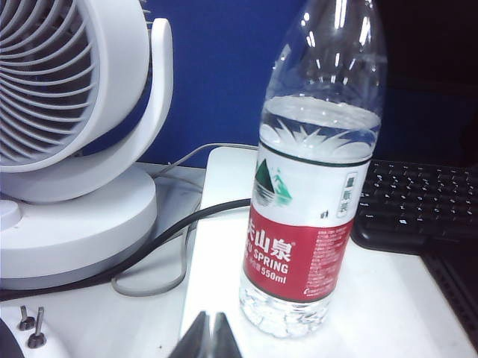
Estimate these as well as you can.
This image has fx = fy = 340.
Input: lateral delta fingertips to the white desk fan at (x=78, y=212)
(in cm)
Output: 14.8 cm left
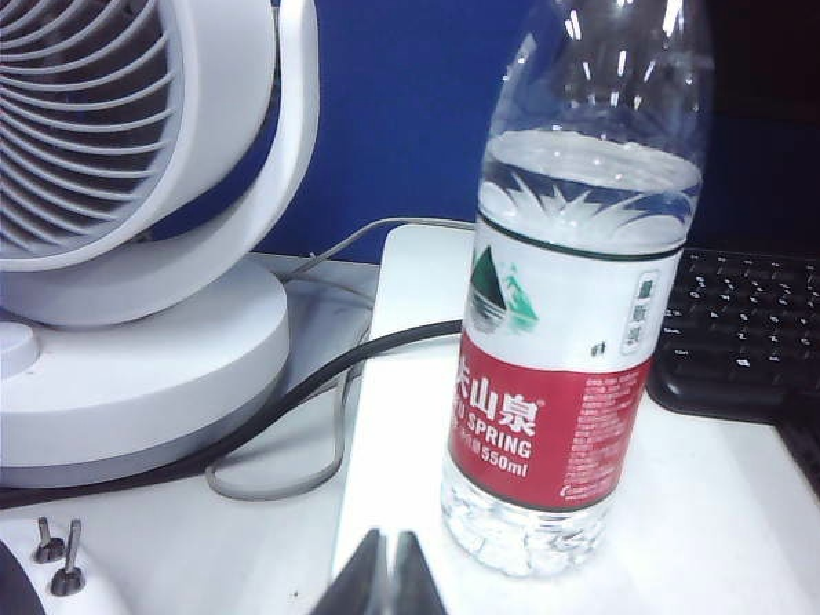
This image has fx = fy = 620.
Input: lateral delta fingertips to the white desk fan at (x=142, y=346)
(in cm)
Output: 14.9 cm left
